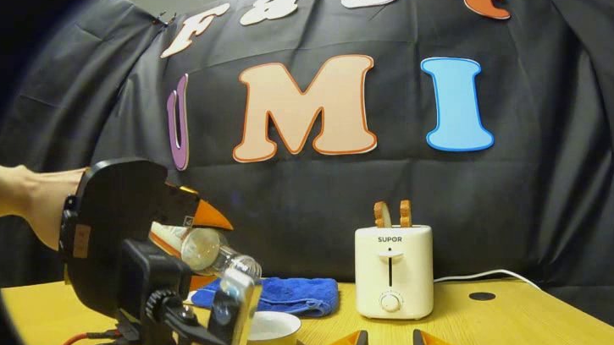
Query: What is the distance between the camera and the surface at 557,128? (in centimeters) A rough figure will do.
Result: 45 cm
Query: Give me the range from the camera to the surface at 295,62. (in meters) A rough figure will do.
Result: 0.76 m
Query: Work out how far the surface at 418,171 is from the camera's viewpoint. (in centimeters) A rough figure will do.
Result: 60 cm
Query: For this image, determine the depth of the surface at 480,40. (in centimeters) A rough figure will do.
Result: 60 cm
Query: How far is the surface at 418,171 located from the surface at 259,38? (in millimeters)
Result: 743 mm
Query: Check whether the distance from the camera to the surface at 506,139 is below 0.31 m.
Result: no
